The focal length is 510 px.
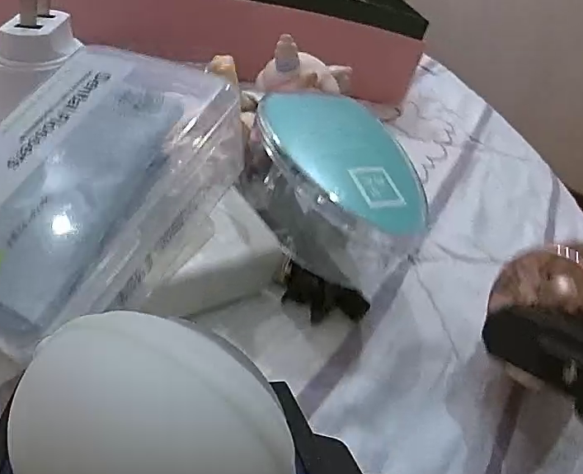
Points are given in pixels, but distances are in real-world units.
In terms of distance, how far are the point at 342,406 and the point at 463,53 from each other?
1.699m

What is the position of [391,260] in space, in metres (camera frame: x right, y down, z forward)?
(0.031, 0.007, 0.156)

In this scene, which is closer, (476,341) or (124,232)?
(124,232)

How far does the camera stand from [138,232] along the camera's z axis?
118mm

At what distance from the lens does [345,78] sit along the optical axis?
241 mm

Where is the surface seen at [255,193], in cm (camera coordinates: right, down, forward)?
(-1.1, -1.4, 16.3)

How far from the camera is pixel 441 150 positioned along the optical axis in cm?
29.2

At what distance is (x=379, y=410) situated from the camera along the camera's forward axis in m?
0.151

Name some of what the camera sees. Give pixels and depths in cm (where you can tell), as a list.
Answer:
- canister (554, 280): 14.8 cm
- clear plastic case (75, 185)
- teal-lidded round container (349, 174): 15.6 cm
- white plug adapter (19, 68): 15.0 cm
- white round-headed figurine (143, 429): 7.0 cm

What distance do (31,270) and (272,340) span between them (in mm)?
79

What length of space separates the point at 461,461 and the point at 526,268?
0.211 ft

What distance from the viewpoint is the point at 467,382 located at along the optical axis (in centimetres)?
17.3

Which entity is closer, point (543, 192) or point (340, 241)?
point (340, 241)

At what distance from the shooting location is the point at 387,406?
0.153 metres

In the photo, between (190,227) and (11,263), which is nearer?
(11,263)

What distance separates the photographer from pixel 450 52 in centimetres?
158.6

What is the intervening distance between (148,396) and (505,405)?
14.9 centimetres

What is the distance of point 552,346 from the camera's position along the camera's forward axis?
136 millimetres
